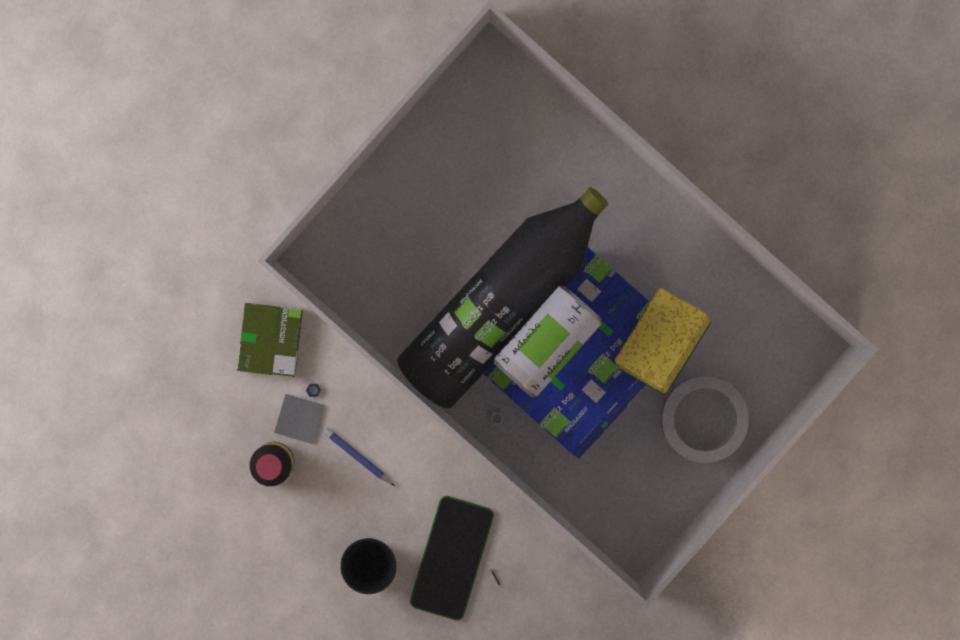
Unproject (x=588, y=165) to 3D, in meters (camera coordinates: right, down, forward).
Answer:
(0.132, -0.187, 4.094)

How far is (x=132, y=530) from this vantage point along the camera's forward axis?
4104 millimetres

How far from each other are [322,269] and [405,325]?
0.121 m

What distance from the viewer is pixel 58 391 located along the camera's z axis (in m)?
4.101

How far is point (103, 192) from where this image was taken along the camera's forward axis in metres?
4.097

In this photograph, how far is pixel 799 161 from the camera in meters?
4.097

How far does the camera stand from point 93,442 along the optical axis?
13.458ft

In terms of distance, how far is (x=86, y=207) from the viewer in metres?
4.097

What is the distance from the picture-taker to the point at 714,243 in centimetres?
409.5

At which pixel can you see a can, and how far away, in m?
(547, 341), 3.899 m

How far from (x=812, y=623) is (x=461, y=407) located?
50.1 centimetres

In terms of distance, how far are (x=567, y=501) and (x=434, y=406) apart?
22.1cm

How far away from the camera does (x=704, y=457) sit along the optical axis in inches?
159.52

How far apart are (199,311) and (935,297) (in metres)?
0.894

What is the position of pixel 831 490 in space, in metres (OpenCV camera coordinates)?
(0.427, 0.207, 4.104)
